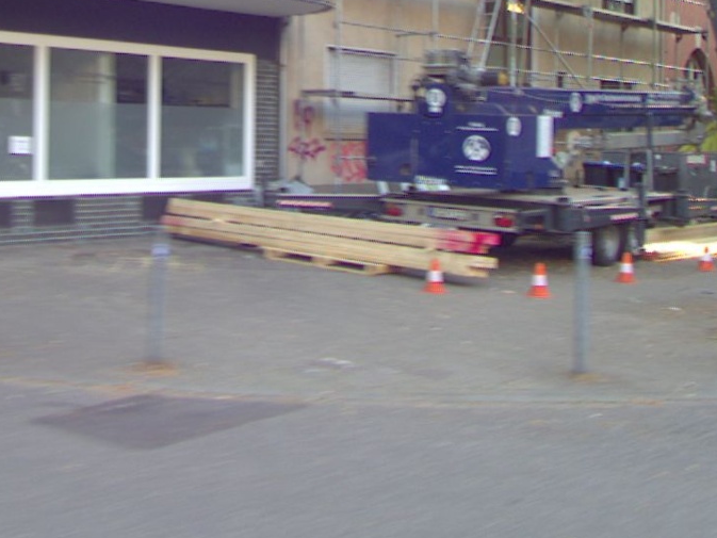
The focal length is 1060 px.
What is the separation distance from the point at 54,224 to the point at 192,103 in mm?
4857

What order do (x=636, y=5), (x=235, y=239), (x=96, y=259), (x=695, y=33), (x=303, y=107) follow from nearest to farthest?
1. (x=96, y=259)
2. (x=235, y=239)
3. (x=303, y=107)
4. (x=636, y=5)
5. (x=695, y=33)

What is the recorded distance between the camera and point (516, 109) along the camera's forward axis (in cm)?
1226

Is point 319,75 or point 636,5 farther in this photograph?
point 636,5

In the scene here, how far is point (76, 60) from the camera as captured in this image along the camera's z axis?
14337 millimetres

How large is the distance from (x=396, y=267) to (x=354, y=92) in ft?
16.8

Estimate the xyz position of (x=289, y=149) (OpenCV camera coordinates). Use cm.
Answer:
(-110, -181, 1690)

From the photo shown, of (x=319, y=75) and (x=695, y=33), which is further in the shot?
(x=695, y=33)

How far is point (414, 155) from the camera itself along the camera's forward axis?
12.6m

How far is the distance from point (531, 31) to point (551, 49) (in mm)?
702

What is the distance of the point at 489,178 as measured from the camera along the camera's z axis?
39.7ft

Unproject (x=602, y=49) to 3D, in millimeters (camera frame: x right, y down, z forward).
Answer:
(5430, -4824, 25076)

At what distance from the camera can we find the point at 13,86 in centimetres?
1531

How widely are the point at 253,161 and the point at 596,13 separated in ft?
31.2

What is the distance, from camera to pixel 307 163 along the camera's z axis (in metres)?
17.3

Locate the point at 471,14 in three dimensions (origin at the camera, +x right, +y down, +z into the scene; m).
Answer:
(2.15, -4.71, 20.74)

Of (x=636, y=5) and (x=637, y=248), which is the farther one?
(x=636, y=5)

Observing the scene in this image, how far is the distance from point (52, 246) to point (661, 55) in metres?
16.6

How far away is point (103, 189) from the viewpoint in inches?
549

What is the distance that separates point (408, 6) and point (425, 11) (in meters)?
0.53

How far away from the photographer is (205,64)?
56.7 feet

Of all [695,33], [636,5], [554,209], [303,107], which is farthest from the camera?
[695,33]

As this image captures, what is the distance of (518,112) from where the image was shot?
11.9m
